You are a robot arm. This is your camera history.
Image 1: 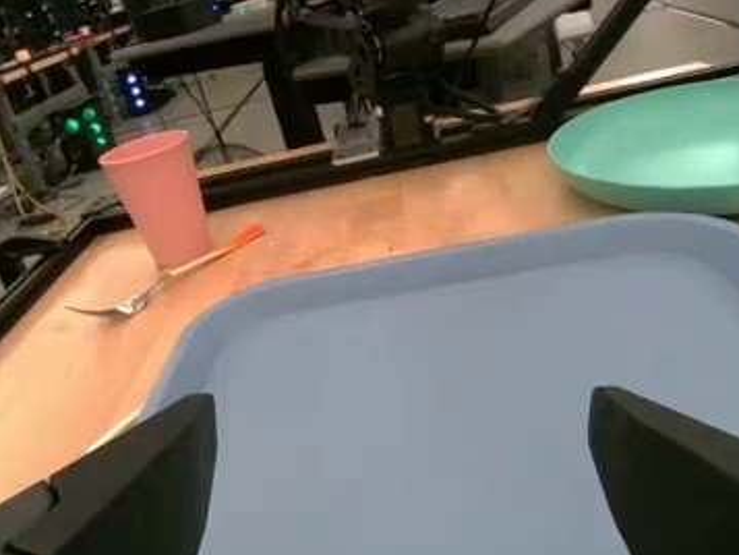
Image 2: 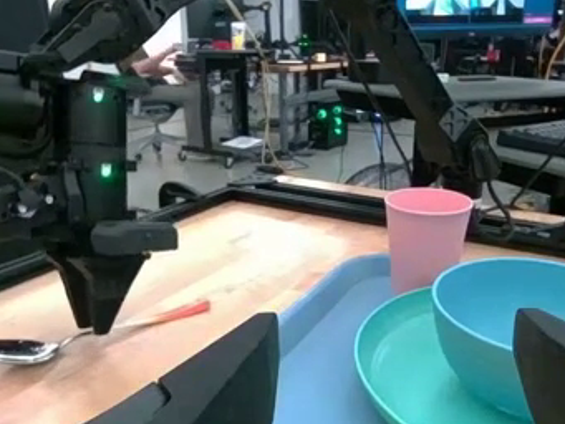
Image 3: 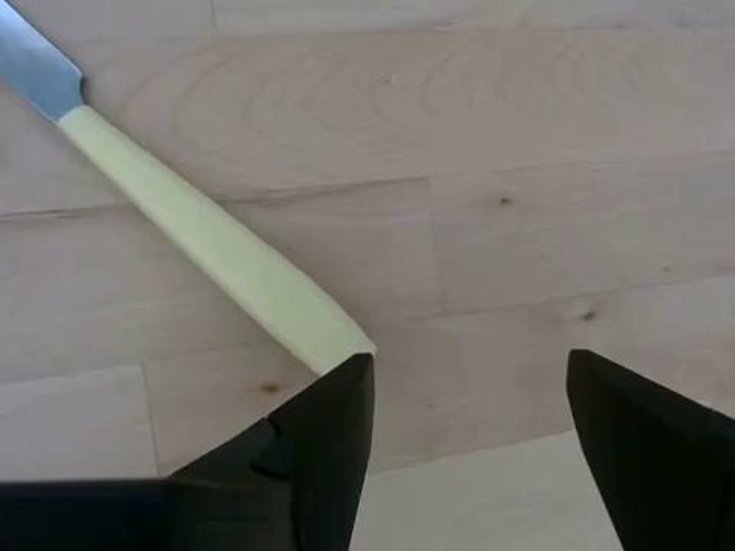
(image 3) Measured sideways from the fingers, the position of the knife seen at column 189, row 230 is 76 millimetres left.
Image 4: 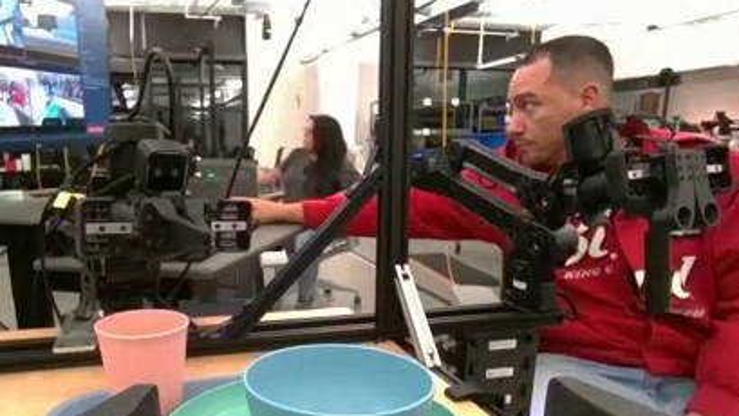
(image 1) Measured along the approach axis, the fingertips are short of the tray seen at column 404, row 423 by 206 millimetres.
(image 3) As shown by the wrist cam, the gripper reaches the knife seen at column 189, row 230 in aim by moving up.
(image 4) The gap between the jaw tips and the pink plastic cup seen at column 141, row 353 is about 415 millimetres.
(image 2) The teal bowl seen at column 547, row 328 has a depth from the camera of 94 millimetres.
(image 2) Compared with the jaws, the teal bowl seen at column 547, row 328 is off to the right.
